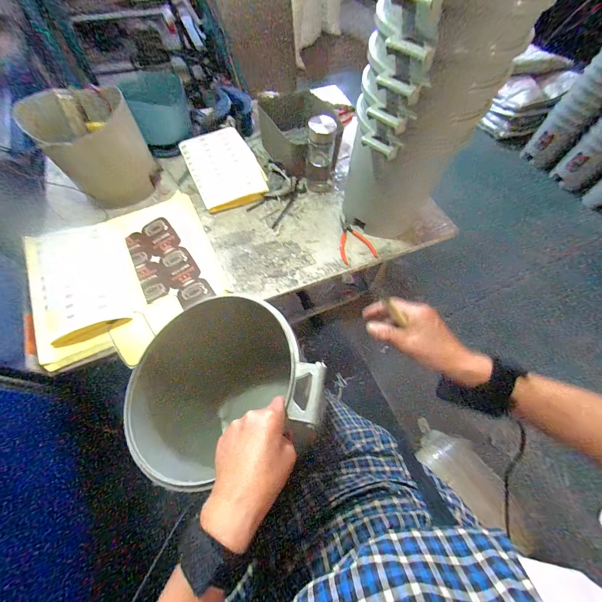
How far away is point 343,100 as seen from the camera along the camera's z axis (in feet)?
3.386

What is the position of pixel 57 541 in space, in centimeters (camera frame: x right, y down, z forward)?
(-38.0, 37.5, 41.9)

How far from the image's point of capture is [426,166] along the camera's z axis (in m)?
0.675

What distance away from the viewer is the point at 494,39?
39.6cm

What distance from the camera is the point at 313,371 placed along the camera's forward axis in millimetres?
306

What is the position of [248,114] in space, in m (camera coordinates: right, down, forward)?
(-0.179, -0.641, 0.921)

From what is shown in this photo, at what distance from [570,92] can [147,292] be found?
7.996 feet

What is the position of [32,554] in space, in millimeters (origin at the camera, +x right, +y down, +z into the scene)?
(-387, 364, 387)

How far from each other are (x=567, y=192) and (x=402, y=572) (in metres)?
2.648

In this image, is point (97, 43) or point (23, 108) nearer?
point (23, 108)

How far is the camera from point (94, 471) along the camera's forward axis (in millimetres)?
523

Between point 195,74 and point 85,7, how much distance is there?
1.893 ft

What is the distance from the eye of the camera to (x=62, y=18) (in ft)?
4.627

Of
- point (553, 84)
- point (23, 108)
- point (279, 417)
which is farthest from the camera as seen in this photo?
point (553, 84)

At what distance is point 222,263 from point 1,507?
532mm

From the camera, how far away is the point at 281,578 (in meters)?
0.270

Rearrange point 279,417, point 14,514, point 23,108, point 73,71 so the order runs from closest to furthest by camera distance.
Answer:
point 279,417 → point 14,514 → point 23,108 → point 73,71

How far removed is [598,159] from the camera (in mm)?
1649

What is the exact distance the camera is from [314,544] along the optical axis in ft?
0.977

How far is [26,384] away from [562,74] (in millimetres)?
2983

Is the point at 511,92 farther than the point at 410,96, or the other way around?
the point at 511,92

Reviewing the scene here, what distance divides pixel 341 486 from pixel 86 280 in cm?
65.5

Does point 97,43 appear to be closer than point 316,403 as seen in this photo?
No
